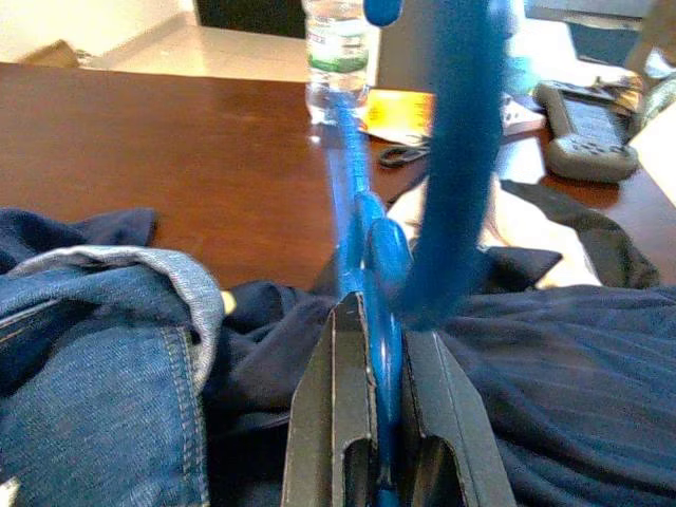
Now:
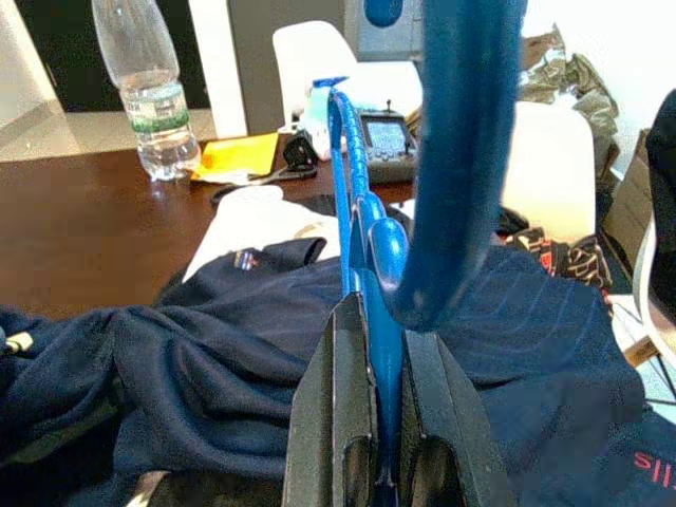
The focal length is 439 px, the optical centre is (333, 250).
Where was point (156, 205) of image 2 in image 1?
[314, 152]
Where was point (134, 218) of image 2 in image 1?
[295, 163]
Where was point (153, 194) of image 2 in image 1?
[311, 139]
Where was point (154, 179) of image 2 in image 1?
[316, 121]
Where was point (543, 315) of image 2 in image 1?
out of view
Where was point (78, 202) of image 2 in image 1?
[238, 133]
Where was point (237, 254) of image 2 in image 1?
hidden
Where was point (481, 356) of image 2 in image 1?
out of view
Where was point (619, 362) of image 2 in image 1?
out of view
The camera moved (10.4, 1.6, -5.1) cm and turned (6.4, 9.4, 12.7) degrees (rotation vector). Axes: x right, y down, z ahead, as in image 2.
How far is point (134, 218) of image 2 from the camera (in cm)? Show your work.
Match in image 1: (295, 163)
Lens distortion: small
With the camera's turn undone = (295, 163) rotated by (-6.4, -9.4, -12.7) degrees = (209, 230)
Disparity in x = 209 - 134 = 75 px
Pixels from centre = 209 - 333 = -124 px
Depth = (focal length × move right - pixels from centre × move ahead) / disparity = (439 × 10.4 - (-124) × (-5.1)) / 75 = (4565.6 - 632.4) / 75 = 3933.2 / 75 = 52.4 cm
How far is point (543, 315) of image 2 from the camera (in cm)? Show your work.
Match in image 1: out of view, so can't triangulate
Depth by eye ≈ 30.7 cm
